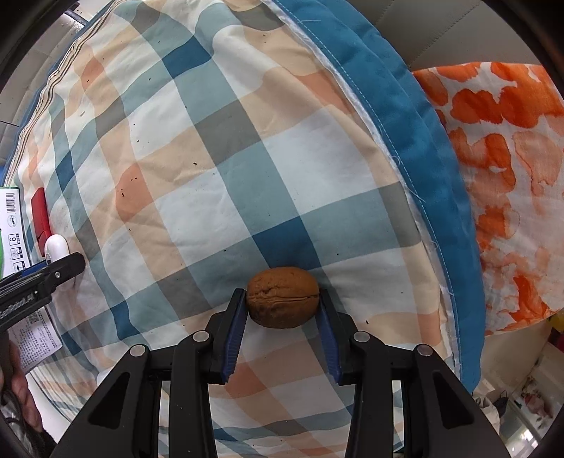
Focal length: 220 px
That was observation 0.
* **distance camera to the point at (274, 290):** 0.103 meters
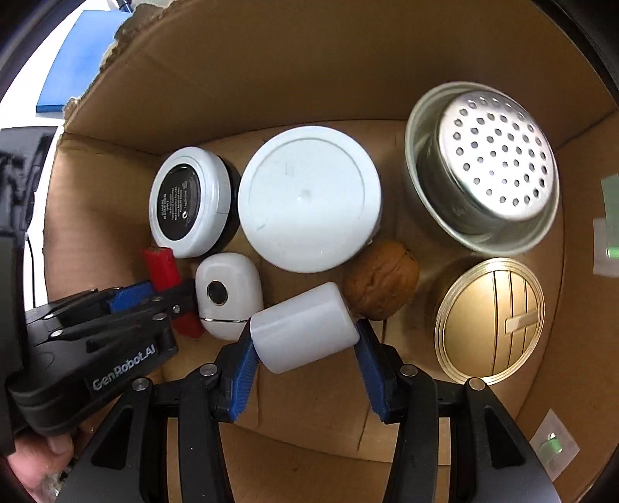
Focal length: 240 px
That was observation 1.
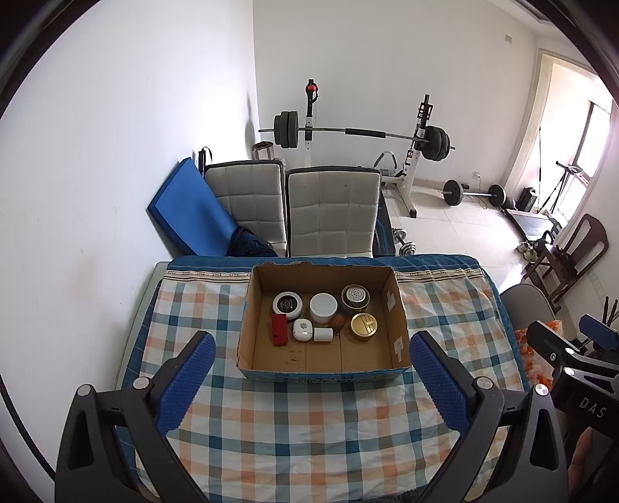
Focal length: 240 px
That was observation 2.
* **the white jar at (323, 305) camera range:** 0.548 meters
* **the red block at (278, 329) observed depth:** 0.515 meters
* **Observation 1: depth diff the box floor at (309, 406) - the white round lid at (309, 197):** 0.048 meters
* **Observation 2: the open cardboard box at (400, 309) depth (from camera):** 0.478 meters
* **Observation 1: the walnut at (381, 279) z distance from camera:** 0.091 meters
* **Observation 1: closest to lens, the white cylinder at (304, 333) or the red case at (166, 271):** The white cylinder
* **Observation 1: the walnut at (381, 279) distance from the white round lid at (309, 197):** 0.042 meters
